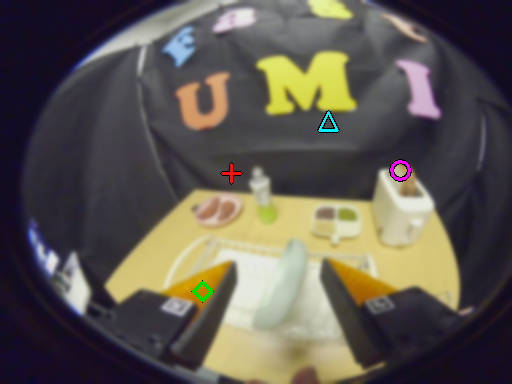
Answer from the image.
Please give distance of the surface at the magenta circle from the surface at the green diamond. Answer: I get 527 millimeters.
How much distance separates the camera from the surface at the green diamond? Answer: 92 millimeters from the camera.
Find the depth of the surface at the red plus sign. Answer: It's roughly 874 millimeters from the lens.
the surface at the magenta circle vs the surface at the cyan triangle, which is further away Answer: The surface at the cyan triangle, I'd say.
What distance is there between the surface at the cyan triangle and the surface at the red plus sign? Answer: About 542 millimeters apart.
